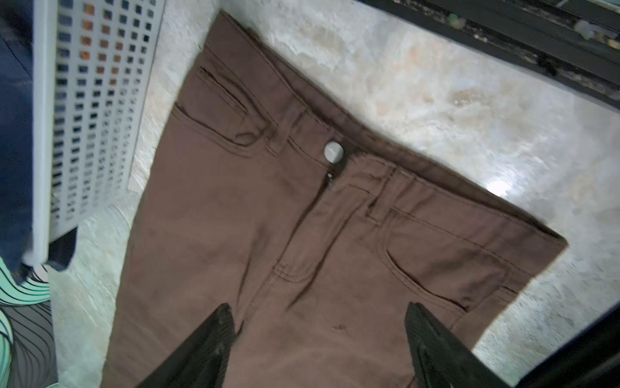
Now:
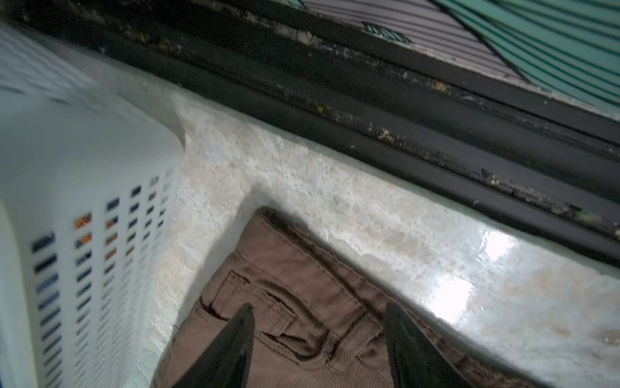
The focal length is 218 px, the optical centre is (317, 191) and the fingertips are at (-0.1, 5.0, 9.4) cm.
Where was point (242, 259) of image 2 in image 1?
[207, 50]
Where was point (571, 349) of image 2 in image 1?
[435, 115]
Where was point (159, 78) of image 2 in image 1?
out of view
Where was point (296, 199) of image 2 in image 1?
[252, 8]
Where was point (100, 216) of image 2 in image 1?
out of view
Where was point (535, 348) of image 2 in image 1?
[413, 119]
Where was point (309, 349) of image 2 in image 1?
[254, 137]
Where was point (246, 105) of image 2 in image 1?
out of view
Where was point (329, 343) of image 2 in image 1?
[270, 130]
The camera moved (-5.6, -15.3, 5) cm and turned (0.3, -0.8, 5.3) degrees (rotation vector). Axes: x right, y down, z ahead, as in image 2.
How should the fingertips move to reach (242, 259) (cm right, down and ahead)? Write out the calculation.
Match in image 1: (207, 50)
Lens distortion: small, but non-square pixels can throw off triangulation
Depth: about 15.1 cm
Right of the camera: about -5.3 cm
Down from the camera: about 4.4 cm
Offset = (right, down, depth) - fingertips = (-5.3, 4.4, 15.1) - (-0.1, 5.0, 9.4) = (-5.2, -0.6, 5.7) cm
Would closing now pinch that exact spot? no
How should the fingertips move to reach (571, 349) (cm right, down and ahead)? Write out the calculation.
Match in image 1: (435, 115)
Lens distortion: small
Corrected for the turn = (435, 115) rotated by (-0.3, 0.8, -5.3) degrees = (431, 105)
Shift in y = 105 - 349 = -244 px
Pixels from centre = 105 - 191 = -86 px
Depth = (focal length * move down - pixels from centre * move ahead) / shift = (218 * (-15.3) - (-86) * 5) / (-244) = (-3335.4 - (-430)) / (-244) = -2905.4 / (-244) = 11.9 cm
Right of the camera: about 13.9 cm
Down from the camera: about 8.1 cm
Offset = (right, down, depth) - fingertips = (13.9, 8.1, 11.9) - (-0.1, 5.0, 9.4) = (14.0, 3.1, 2.5) cm
Would closing now pinch that exact spot? no
